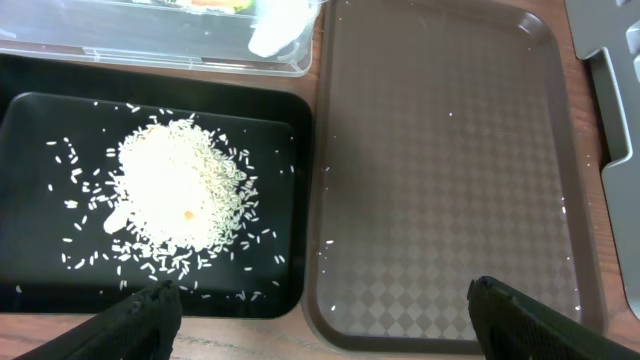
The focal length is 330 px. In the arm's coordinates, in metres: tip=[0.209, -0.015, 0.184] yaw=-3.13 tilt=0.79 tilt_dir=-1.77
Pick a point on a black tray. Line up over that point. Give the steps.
Black tray: at (52, 91)
Going straight down, the gripper lands at: (274, 288)
Gap right in the picture ~ -0.204 m
Gap up in the picture ~ 0.162 m
Picture right, in the arm's axes = (cos(yaw), sin(yaw)) = (cos(-3.13), sin(-3.13)) = (-1.000, -0.012)
Picture up, in the arm's axes = (-sin(yaw), cos(yaw)) = (0.012, -1.000)
Move = gap right * picture right + gap up * picture up = -0.204 * (-1.000, -0.012) + 0.162 * (0.012, -1.000) = (0.206, -0.160) m
New position = tip + move = (0.209, -0.015) + (0.206, -0.160) = (0.415, -0.175) m
Length of the move = sqrt(0.206**2 + (-0.160)**2) = 0.261 m
Lined up to begin with (within 0.02 m)? 0.261 >= 0.02, so no
